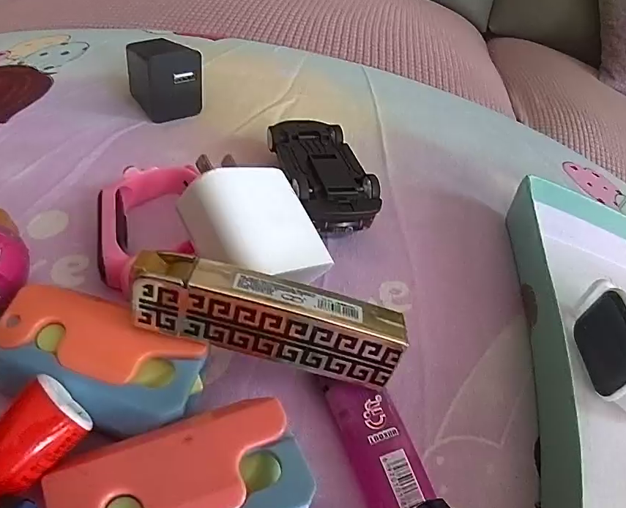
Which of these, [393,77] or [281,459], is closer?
[281,459]

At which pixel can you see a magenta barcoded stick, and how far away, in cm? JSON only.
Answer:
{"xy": [381, 476], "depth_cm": 11.6}

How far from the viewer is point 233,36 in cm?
39.3

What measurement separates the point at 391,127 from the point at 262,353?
18.9 cm

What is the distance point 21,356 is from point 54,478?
0.141 feet

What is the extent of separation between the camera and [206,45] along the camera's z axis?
335 mm

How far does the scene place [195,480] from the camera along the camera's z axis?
3.86 inches

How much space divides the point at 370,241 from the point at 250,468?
0.380 feet

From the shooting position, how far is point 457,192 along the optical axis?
0.233 m

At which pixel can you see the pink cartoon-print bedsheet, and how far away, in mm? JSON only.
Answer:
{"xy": [433, 161], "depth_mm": 250}

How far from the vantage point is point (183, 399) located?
11.8cm

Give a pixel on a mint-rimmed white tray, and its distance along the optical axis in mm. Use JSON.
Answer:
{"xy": [524, 262], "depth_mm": 191}

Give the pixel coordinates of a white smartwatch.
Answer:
(623,357)

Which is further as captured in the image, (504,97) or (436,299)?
(504,97)

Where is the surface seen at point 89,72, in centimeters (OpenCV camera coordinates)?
(-15.0, -14.3, 28.3)

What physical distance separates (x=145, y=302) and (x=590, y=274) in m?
0.218

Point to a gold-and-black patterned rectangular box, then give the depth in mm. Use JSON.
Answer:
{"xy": [272, 325], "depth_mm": 124}

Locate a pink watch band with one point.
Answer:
(116,218)

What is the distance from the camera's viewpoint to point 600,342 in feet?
0.519

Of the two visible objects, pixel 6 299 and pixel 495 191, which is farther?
pixel 495 191

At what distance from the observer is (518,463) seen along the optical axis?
0.441 ft

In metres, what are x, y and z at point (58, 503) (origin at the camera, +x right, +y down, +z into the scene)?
(-0.063, 0.060, 0.086)

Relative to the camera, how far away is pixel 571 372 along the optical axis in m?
0.128
